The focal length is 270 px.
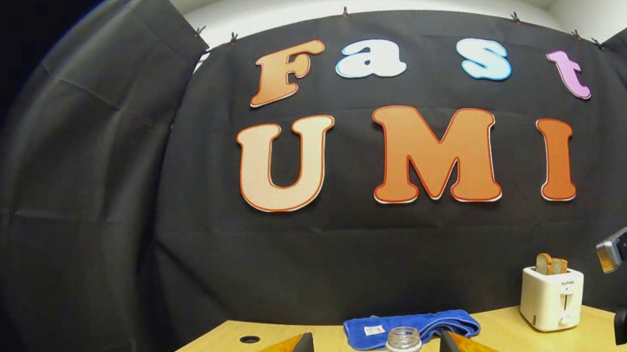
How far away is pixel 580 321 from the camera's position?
0.271 metres

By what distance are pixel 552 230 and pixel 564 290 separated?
27.3 cm

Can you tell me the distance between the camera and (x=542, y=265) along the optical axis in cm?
42.4

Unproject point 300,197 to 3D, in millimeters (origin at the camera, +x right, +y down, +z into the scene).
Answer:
(-35, 64, 689)

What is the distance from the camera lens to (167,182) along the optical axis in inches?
31.80

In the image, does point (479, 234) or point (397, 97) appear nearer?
point (479, 234)

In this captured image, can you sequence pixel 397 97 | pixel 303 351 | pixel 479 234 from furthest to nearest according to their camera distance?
pixel 397 97
pixel 479 234
pixel 303 351

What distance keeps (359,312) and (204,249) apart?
1.639 ft

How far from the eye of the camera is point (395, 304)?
579 mm

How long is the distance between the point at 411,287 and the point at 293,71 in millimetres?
845

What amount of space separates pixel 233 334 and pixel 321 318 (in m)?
0.257

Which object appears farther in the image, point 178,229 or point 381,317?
point 178,229

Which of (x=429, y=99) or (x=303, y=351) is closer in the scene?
(x=303, y=351)

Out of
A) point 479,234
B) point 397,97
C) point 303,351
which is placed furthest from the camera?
point 397,97

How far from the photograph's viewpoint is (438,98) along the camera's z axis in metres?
0.676

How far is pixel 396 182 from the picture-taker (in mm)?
635

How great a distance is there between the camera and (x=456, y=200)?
0.602m

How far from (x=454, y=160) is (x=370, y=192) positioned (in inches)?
9.81

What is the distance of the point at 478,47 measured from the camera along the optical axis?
2.307ft

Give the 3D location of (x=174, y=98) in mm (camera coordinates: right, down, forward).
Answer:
(-566, -369, 898)

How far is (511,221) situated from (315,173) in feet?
1.882

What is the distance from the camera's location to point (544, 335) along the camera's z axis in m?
0.287

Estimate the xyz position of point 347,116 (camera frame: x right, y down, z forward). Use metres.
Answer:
(0.087, -0.192, 0.721)
